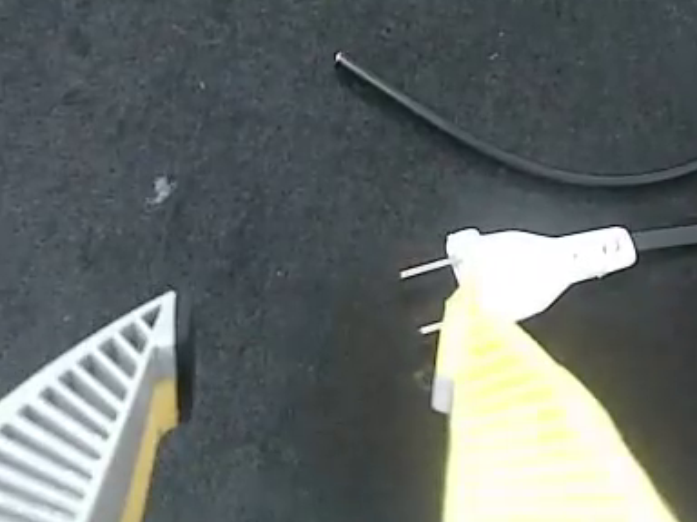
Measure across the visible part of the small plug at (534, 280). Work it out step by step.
True span ≈ 1.7 cm
Opposite edges: (534, 233), (535, 313)
Span in pixels = √((535 - 534)² + (313 - 233)²) = 80 px
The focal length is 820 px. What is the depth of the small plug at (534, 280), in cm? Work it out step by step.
Depth = focal length · true span / span in pixels = 820 · 1.7 / 80 = 17.4 cm
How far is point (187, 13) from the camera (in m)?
0.203
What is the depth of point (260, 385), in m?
0.179
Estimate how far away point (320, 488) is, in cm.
17.4
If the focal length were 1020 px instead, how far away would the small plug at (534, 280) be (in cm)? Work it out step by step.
Depth = focal length · true span / span in pixels = 1020 · 1.7 / 80 = 21.7 cm
